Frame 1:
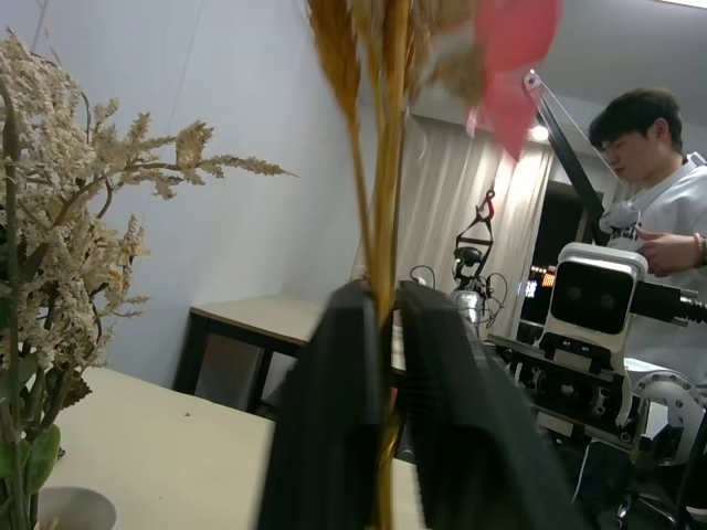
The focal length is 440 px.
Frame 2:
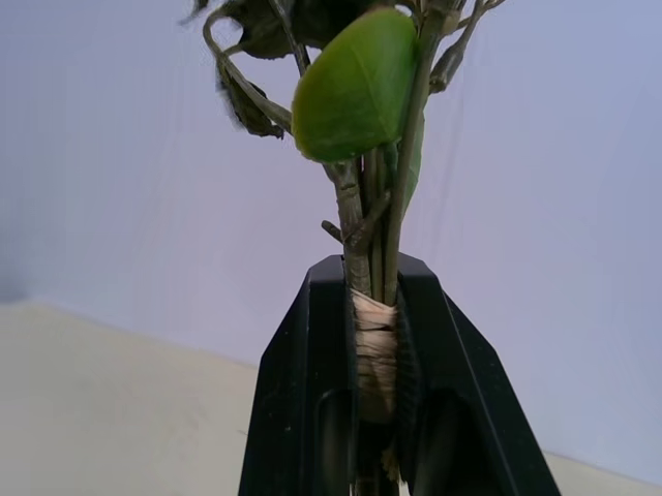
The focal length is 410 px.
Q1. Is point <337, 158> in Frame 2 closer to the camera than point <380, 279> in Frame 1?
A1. yep

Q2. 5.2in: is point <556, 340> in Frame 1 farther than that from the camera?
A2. yep

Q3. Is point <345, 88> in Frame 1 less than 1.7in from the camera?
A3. nope

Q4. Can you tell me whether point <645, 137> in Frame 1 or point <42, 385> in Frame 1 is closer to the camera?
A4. point <42, 385> in Frame 1

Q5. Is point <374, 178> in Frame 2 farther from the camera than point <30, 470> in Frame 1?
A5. nope

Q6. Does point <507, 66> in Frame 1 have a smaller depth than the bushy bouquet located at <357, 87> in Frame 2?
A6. nope

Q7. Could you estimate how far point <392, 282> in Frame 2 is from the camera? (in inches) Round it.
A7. 3in

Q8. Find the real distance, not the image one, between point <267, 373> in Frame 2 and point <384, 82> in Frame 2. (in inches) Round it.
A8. 2in

